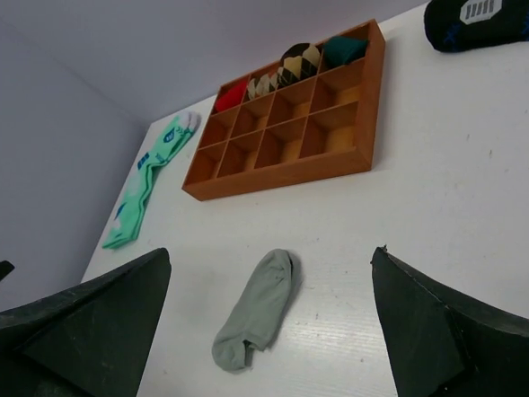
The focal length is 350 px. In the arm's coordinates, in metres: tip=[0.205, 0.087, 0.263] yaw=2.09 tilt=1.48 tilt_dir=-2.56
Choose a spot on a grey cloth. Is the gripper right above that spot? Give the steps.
Grey cloth: at (251, 325)
Spot straight below the gripper: (439, 358)
Offset right in the image ≈ -0.221 m
Offset up in the image ≈ 0.064 m
Image right, in the arm's axes = (cos(yaw), sin(yaw)) = (cos(2.09), sin(2.09)) = (-0.496, 0.868)
Image up, in the arm's axes = (-sin(yaw), cos(yaw)) = (-0.868, -0.496)
Move = offset right × image right + offset up × image up = -0.221 × (-0.496, 0.868) + 0.064 × (-0.868, -0.496) = (0.054, -0.224) m
Goal = tip + move = (0.205, 0.087) + (0.054, -0.224) = (0.259, -0.137) m
Distance to move = √(0.054² + (-0.224)²) = 0.230 m
Lined up (within 0.02 m)? 0.230 ≥ 0.02, so no
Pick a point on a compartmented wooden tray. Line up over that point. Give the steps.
Compartmented wooden tray: at (305, 132)
Spot straight below the gripper: (439, 358)
Offset right in the image ≈ -0.105 m
Offset up in the image ≈ 0.317 m
Image right, in the arm's axes = (cos(yaw), sin(yaw)) = (cos(2.09), sin(2.09)) = (-0.496, 0.868)
Image up, in the arm's axes = (-sin(yaw), cos(yaw)) = (-0.868, -0.496)
Move = offset right × image right + offset up × image up = -0.105 × (-0.496, 0.868) + 0.317 × (-0.868, -0.496) = (-0.223, -0.248) m
Goal = tip + move = (0.205, 0.087) + (-0.223, -0.248) = (-0.018, -0.161) m
Distance to move = √((-0.223)² + (-0.248)²) = 0.334 m
Lined up already (within 0.02 m)? 0.334 ≥ 0.02, so no
